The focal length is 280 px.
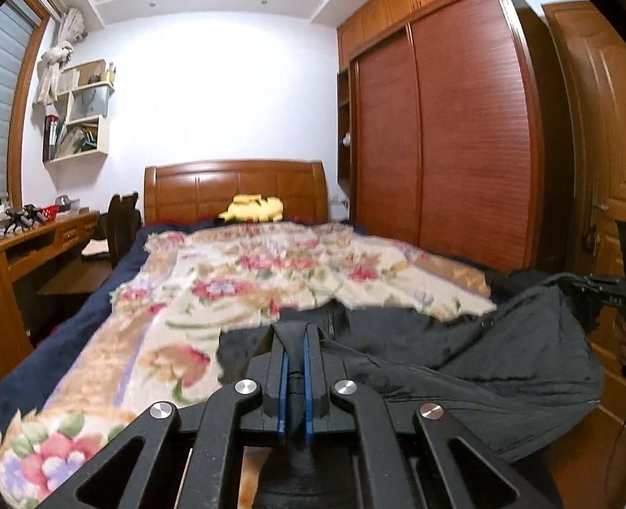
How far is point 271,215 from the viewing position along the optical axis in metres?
1.862

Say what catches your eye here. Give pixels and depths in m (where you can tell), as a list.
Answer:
- yellow plush toy (254, 208): 1.846 m
- floral blanket (237, 279): 0.962 m
- large black garment (460, 368)
- sliding-door wardrobe (447, 144): 1.136 m
- wooden headboard (237, 184): 1.945 m
- bed (87, 334): 0.500 m

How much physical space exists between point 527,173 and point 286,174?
66.55 inches

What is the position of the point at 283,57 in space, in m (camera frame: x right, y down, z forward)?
(-0.222, -1.652, 1.895)

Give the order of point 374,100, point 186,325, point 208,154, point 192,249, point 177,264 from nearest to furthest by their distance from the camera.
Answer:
1. point 186,325
2. point 177,264
3. point 192,249
4. point 374,100
5. point 208,154

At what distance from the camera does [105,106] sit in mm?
1365

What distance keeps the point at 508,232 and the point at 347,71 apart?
71.90 inches

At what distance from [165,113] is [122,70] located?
0.595m

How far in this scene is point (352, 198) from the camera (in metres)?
1.996

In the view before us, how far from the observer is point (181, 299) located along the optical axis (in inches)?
29.69

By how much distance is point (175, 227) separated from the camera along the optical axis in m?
1.632

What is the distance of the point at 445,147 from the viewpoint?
3.773 ft

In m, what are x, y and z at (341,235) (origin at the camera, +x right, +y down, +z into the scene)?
(0.173, -0.117, 1.684)

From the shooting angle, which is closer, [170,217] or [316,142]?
[170,217]

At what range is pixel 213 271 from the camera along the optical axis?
3.342 feet

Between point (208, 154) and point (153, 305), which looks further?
point (208, 154)

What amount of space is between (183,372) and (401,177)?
145.3cm

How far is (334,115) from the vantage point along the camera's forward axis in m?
2.171
